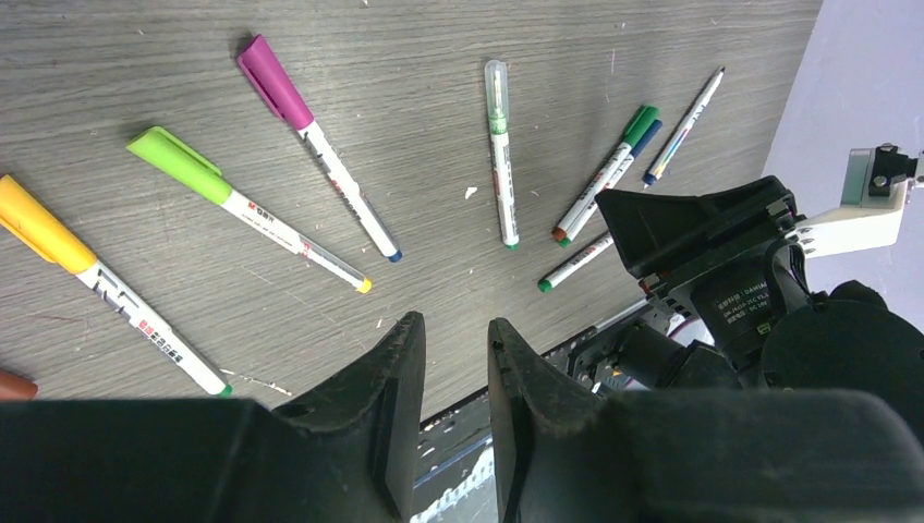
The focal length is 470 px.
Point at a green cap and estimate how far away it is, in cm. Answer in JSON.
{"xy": [155, 146], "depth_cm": 18.6}
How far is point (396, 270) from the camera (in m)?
0.30
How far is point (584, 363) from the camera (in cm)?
51.4
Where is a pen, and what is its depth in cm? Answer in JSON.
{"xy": [258, 62], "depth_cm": 19.7}
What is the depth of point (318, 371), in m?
0.30
